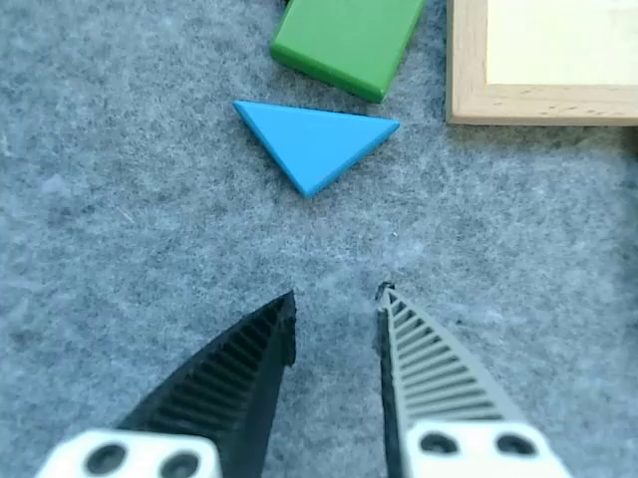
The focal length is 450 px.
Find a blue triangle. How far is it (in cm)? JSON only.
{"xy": [317, 144], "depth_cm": 12.2}
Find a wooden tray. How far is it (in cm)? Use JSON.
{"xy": [518, 105], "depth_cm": 12.2}
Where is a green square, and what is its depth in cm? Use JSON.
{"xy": [349, 41], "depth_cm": 12.2}
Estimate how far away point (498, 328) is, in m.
0.126
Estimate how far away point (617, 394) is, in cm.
12.5
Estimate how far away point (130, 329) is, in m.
0.126
